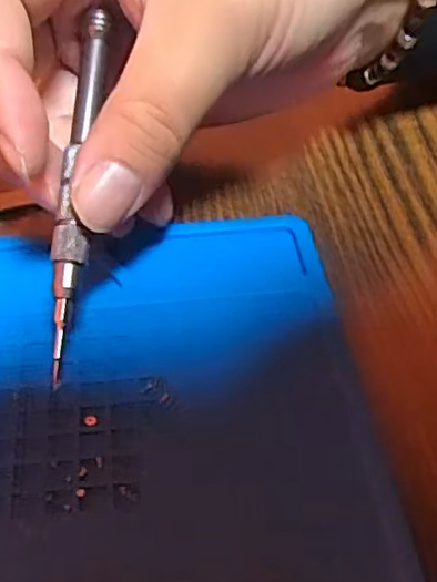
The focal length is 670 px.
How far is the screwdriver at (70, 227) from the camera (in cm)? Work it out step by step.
Edge pixels: (101, 6), (53, 386)
Real size parallel to the image plane ≈ 10.5 cm
Size in pixels = √((101 − 53)² + (386 − 6)²) = 383 px
Distance from the camera = focal length × real size / size in pixels = 670 × 10.5 / 383 = 18.4 cm
